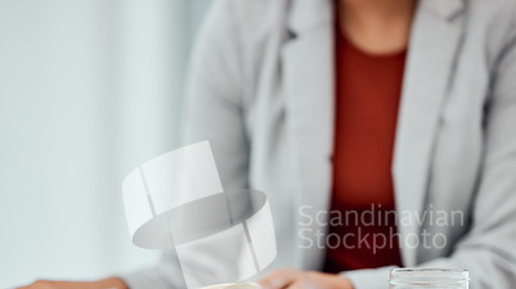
Depth of the red top from the viewer? Report lengths in m.
Answer: 1.47 m
